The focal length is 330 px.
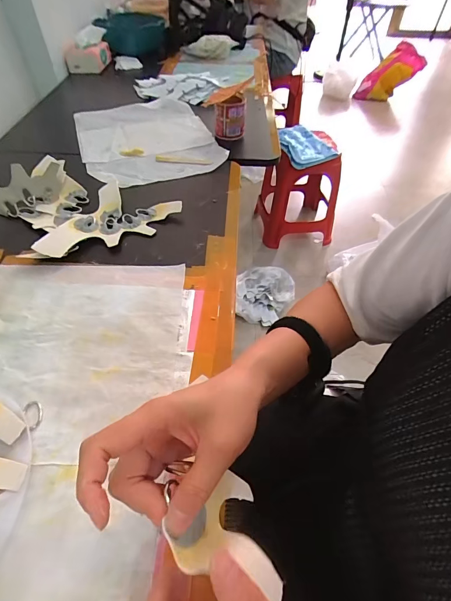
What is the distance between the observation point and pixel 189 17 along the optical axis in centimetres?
134.5

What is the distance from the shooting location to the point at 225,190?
0.592 meters

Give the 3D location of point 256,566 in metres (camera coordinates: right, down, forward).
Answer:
(0.018, 0.157, 0.196)

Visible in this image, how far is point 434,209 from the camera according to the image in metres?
0.273

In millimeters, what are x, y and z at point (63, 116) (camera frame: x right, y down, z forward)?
(-512, -581, 1047)

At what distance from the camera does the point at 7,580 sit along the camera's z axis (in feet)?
0.797

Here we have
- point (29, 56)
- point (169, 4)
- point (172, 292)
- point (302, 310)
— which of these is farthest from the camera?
point (169, 4)

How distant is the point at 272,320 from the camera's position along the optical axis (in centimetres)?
135.6

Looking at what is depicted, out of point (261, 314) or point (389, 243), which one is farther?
point (261, 314)

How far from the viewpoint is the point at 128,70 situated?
3.469ft

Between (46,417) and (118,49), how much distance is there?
139.6 centimetres

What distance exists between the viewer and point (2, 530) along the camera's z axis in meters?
0.261

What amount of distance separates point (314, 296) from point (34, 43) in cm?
106.3

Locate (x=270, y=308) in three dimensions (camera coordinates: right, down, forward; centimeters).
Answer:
(18.5, 3.5, 136.3)

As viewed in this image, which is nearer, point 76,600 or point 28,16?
point 76,600

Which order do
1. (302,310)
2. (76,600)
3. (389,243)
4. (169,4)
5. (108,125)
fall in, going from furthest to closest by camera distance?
(169,4) → (108,125) → (302,310) → (389,243) → (76,600)

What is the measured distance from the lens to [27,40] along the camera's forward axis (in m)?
0.885

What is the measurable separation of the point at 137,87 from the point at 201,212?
62.5 centimetres

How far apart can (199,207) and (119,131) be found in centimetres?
35.6

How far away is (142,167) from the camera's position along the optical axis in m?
0.641

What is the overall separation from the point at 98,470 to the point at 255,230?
1830 mm

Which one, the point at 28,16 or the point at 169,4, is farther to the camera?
the point at 169,4

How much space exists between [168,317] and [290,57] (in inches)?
100.84
